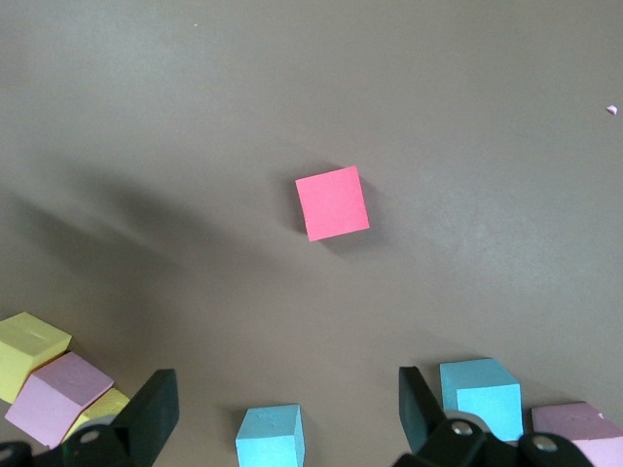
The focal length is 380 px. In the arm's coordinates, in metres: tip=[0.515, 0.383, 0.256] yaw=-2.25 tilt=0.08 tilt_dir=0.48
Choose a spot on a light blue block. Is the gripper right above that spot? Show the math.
Light blue block: pixel (270, 437)
Spot straight below the gripper: (319, 269)
Error right in the image ≈ -0.049 m
Error up in the image ≈ -0.163 m
Image right, in the arm's axes = (cos(yaw), sin(yaw)) = (cos(-2.25), sin(-2.25)) = (-0.628, -0.778)
Image up, in the arm's axes = (-sin(yaw), cos(yaw)) = (0.778, -0.628)
Move = error right · image right + error up · image up = -0.049 · (-0.628, -0.778) + (-0.163) · (0.778, -0.628) = (-0.096, 0.140) m
Goal = tip + move = (0.515, 0.383) + (-0.096, 0.140) = (0.419, 0.523) m
Distance to move = √((-0.096)² + 0.140²) = 0.170 m
Lined up (within 0.02 m)? 0.170 ≥ 0.02, so no
